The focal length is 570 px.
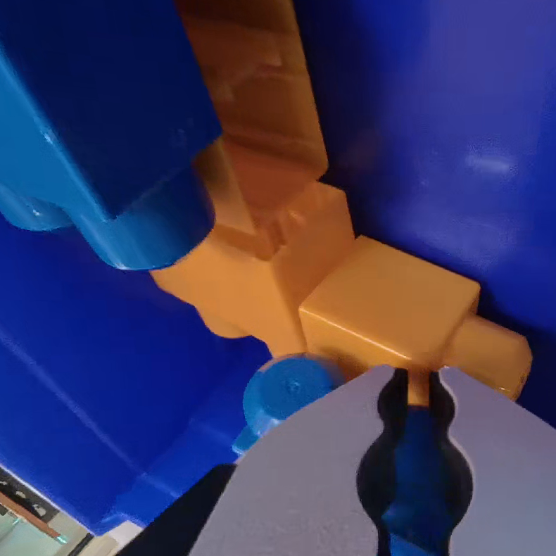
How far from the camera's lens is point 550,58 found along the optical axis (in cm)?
10.7

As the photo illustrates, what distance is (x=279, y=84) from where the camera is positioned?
15.0 centimetres

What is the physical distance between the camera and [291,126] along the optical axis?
15.6 cm

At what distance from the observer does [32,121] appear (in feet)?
0.340

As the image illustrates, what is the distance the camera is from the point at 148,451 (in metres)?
0.220

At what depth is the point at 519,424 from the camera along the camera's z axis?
95mm

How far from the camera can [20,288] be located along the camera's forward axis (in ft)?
0.582

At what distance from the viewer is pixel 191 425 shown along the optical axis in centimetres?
22.8
